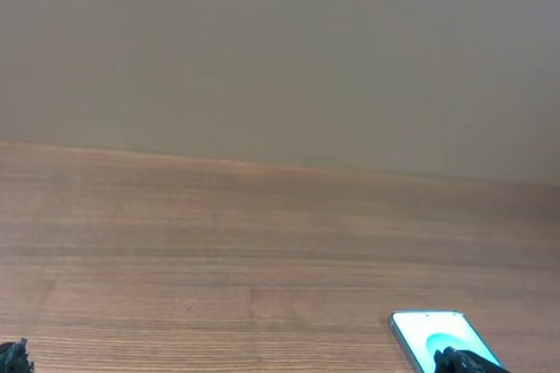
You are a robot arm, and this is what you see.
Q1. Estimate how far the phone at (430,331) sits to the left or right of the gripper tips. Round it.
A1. 0.15 m to the right

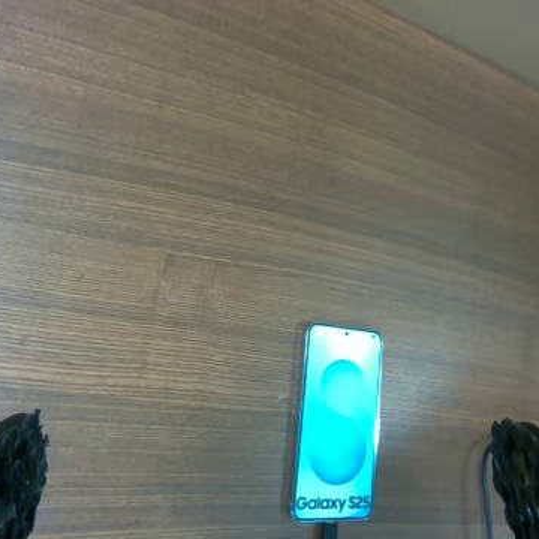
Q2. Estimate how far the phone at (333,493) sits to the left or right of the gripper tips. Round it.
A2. 0.04 m to the right

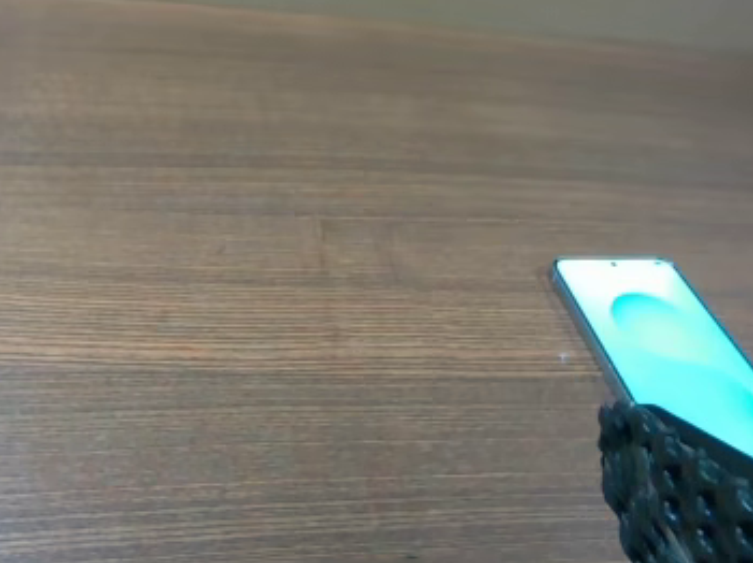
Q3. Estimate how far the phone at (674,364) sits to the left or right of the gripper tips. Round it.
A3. 0.17 m to the right

